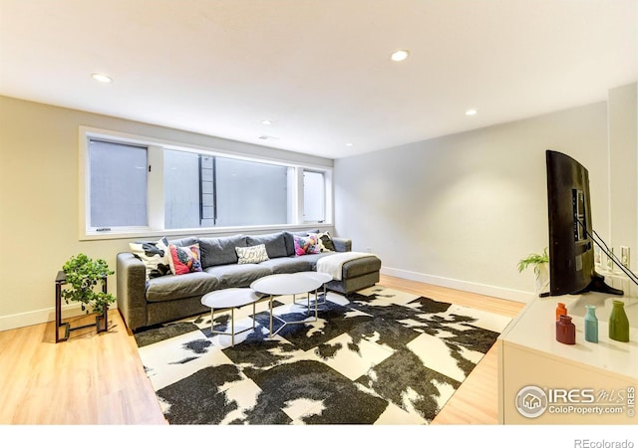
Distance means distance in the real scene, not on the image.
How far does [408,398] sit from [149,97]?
3.45 metres

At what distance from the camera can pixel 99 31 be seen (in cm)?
162

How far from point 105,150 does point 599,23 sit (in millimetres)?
4782

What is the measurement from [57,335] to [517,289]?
16.8 feet

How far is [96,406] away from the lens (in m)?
1.55

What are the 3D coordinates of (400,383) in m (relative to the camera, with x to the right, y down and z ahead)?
(0.56, 1.11, 1.75)

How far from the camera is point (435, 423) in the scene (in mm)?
1420

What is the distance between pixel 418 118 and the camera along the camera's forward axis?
3240mm

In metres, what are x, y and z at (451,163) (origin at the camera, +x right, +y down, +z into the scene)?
(2.05, -0.94, 3.94)

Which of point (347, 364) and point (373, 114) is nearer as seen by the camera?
point (347, 364)

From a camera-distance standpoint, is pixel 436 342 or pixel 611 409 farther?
pixel 436 342

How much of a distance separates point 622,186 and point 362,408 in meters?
2.96

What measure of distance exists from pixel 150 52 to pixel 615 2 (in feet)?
9.56

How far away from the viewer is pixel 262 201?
494 cm

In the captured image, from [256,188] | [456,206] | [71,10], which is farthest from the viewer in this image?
[256,188]

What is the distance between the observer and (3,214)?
254 centimetres

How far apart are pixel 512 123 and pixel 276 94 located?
10.2 feet

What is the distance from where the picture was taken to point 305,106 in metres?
2.80

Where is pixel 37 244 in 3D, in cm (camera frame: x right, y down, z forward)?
(-301, 22, 270)

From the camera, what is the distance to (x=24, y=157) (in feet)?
8.59

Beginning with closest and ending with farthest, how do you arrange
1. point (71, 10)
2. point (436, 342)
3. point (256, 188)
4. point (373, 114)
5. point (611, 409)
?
point (611, 409)
point (71, 10)
point (436, 342)
point (373, 114)
point (256, 188)

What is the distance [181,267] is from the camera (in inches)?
122

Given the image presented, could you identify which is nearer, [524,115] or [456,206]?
[524,115]
